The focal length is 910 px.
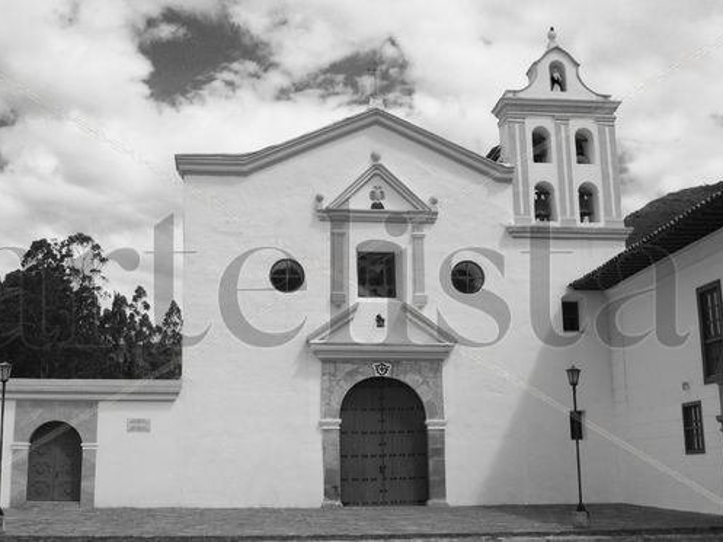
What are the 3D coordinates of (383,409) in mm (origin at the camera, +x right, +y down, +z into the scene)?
(419, 2664, 17592)

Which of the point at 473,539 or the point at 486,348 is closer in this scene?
the point at 473,539

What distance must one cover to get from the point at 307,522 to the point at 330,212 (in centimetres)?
635

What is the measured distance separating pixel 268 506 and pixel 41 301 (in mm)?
18312

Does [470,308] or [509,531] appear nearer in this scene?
[509,531]

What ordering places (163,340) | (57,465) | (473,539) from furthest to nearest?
(163,340) → (57,465) → (473,539)

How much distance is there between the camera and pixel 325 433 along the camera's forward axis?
1696 centimetres

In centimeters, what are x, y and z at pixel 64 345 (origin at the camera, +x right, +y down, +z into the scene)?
(-1020, 255, 3096)

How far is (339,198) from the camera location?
17919 mm

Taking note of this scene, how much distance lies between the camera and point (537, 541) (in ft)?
38.7

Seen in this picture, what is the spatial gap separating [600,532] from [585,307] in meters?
6.98

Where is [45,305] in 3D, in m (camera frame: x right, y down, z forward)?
(-11.03, 1.22, 31.44)

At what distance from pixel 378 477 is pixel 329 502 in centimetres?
114

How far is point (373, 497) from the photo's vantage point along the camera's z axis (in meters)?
17.2

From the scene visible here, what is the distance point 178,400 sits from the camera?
54.9 feet

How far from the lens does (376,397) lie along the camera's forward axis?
17602 mm

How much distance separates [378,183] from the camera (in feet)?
59.9

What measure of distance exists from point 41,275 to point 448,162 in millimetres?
19020

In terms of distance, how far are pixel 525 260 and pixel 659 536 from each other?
24.2 feet

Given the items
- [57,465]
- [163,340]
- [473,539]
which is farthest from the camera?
[163,340]

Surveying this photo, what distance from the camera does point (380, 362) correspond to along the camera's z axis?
17449 mm

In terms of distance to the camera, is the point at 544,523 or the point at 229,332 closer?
the point at 544,523

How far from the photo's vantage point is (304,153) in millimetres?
18157
